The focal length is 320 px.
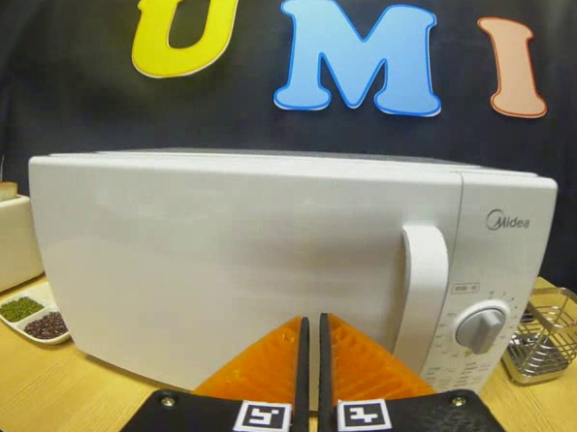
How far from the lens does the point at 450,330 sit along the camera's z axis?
16.9cm

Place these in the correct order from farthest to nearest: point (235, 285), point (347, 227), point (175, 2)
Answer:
point (175, 2)
point (235, 285)
point (347, 227)

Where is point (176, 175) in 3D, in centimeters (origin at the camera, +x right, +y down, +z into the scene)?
(-6.3, -2.5, 16.9)

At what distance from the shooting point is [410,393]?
80 mm

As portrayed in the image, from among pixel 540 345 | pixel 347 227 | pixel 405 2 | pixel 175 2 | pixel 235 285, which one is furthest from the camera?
pixel 175 2

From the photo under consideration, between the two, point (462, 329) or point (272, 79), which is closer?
point (462, 329)

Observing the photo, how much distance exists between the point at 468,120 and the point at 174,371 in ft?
2.190

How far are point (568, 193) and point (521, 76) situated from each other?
0.332 m

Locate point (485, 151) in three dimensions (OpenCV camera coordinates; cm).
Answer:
(39.8, -14.6, 54.4)

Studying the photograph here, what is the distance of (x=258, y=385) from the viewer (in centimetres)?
9.1

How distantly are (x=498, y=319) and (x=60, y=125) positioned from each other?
37.78 inches

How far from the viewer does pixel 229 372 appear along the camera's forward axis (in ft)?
0.321

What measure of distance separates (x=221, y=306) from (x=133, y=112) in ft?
2.098

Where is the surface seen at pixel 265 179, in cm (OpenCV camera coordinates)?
(-1.2, -2.1, 16.1)

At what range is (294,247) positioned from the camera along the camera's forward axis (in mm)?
168

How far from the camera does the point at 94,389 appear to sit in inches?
8.89

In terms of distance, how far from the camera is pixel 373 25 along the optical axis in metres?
0.530

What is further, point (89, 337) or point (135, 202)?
point (89, 337)

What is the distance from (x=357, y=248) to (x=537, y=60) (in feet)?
2.516

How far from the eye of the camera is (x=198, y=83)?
0.603 m

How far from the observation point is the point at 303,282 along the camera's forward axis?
173 mm

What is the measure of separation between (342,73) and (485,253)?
530 millimetres

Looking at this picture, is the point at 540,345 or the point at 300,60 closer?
the point at 540,345
